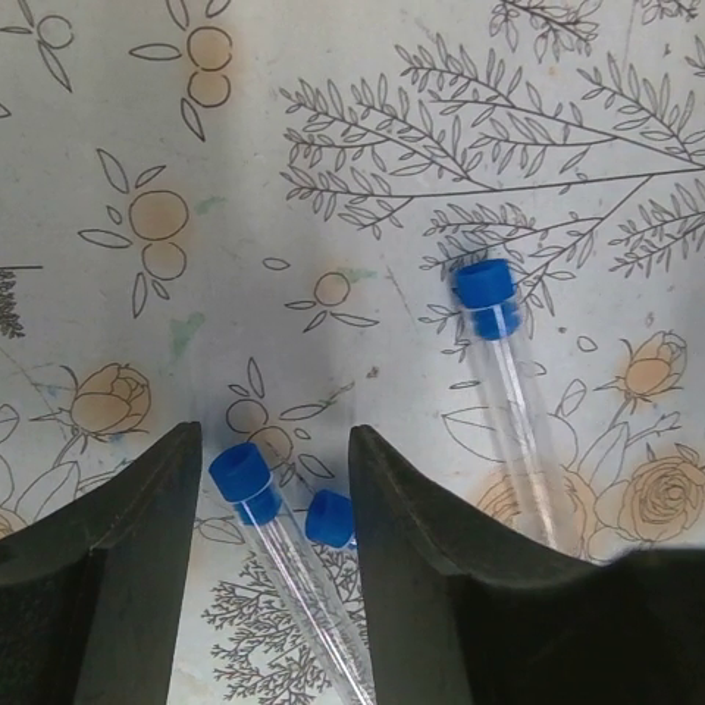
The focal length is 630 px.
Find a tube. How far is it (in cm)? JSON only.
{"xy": [241, 470], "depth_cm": 14.5}
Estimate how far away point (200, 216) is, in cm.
14.1
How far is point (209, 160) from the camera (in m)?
0.14
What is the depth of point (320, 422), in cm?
15.6
